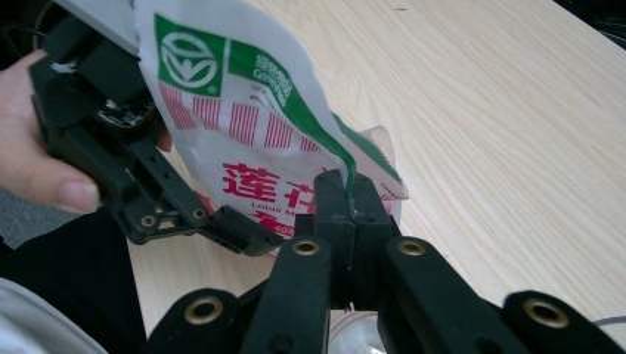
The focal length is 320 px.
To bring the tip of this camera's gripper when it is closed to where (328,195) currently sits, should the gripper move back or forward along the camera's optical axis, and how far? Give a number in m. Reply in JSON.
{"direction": "back", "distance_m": 0.019}

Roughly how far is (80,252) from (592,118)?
0.538 metres

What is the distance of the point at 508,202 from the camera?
0.279 meters

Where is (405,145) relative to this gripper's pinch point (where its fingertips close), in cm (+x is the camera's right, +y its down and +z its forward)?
(7.9, -3.6, 19.3)

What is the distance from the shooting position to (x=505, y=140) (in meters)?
0.314

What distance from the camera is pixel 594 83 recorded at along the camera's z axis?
0.364m

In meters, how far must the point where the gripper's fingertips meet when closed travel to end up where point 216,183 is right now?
0.060

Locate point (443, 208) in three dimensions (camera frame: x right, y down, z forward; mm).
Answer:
(112, 27, 273)

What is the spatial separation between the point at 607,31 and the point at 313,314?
1.925m

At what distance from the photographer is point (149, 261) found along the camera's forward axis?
241mm

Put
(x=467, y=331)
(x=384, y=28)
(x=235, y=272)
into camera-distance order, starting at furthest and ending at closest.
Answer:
(x=384, y=28) > (x=235, y=272) > (x=467, y=331)

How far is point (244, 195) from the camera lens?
0.487 ft

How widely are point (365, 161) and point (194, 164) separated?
6.4 cm

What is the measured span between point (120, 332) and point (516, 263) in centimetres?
33.9

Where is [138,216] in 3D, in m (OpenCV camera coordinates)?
(-0.076, 0.017, 0.139)

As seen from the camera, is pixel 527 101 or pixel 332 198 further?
pixel 527 101

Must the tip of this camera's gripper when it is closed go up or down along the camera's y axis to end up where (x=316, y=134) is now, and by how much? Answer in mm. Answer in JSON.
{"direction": "up", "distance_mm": 18}

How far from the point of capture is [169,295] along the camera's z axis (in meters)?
0.229

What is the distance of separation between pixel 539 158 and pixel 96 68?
353 millimetres

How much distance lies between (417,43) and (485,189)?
202 mm

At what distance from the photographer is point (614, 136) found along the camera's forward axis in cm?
32.4

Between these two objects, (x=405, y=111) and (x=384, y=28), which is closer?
(x=405, y=111)

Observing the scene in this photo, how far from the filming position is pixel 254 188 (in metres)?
0.144

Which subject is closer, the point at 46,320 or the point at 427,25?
the point at 46,320

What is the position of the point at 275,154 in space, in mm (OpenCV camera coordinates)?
(-12, -7, 103)

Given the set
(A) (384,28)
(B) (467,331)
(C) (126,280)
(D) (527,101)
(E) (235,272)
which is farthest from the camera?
(A) (384,28)

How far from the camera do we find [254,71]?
83mm
